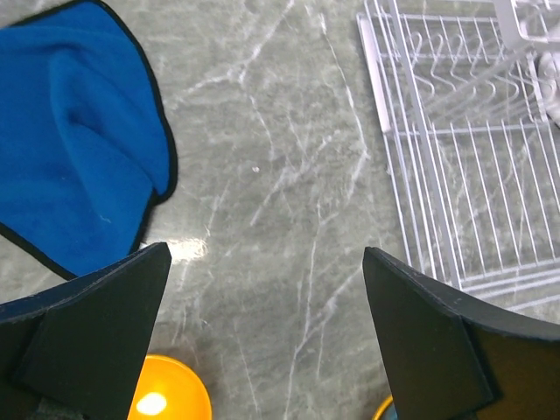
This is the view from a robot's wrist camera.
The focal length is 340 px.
Along the tool axis, the blue cloth at 88,157 sits beyond the tool tip by 17 centimetres.
The gap between the jaw tips and the orange bowl at 170,393 is about 25 centimetres.
The lateral offset of the blue cloth at 88,157 from the gripper fingertips is 18 centimetres left.
